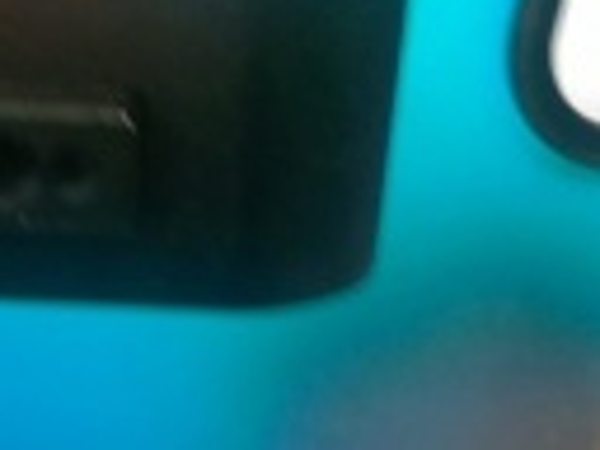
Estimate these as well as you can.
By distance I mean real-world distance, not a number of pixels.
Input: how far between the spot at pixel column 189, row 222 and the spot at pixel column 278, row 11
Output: 1.3 centimeters
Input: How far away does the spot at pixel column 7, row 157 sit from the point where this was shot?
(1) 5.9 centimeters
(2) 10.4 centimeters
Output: (1) 5.9 centimeters
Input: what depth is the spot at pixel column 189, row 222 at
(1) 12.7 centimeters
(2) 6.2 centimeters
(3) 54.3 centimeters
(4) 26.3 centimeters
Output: (2) 6.2 centimeters
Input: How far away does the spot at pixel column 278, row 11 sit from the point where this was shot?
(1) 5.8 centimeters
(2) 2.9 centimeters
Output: (1) 5.8 centimeters
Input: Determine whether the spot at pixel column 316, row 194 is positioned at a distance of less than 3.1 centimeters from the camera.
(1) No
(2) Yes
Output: (1) No
